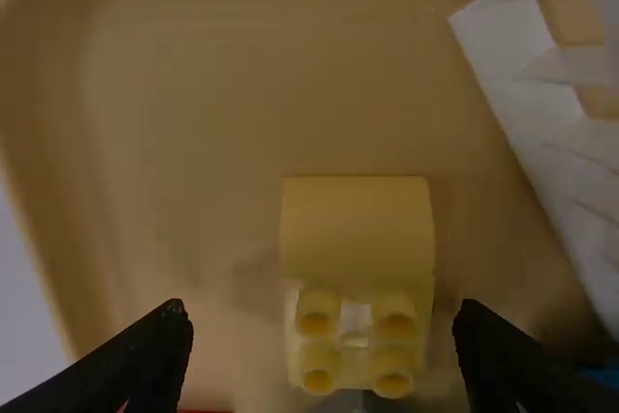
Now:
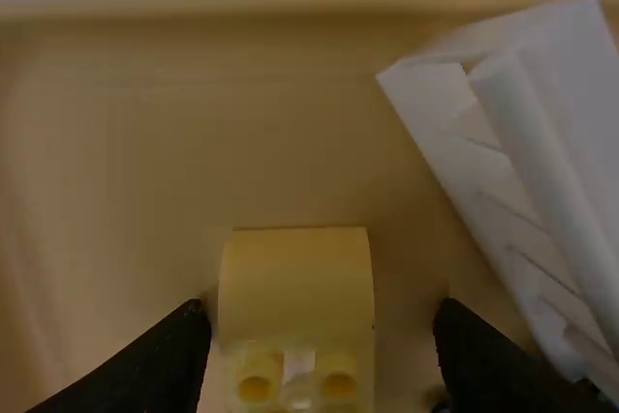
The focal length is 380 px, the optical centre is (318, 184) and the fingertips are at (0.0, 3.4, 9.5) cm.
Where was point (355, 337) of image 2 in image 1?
[412, 283]
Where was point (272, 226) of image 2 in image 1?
[327, 173]
